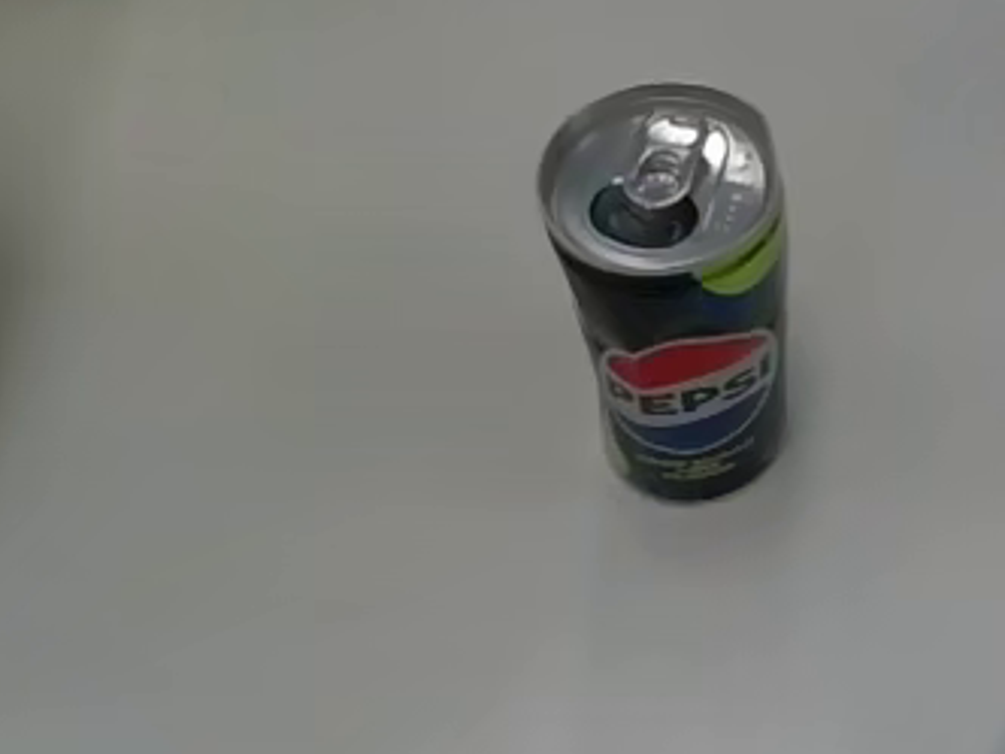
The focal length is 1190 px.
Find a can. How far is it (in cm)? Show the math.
Pixel: (670, 237)
Edges: (578, 316), (787, 264)
Span in the image = sqrt((787 - 578)^2 + (316 - 264)^2) = 215 px
Real span: about 4.7 cm
Depth = focal length * real span / span in the image = 1190 * 4.7 / 215 = 26.0 cm
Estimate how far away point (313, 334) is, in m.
0.37
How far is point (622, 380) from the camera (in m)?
0.28
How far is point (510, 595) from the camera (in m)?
0.32
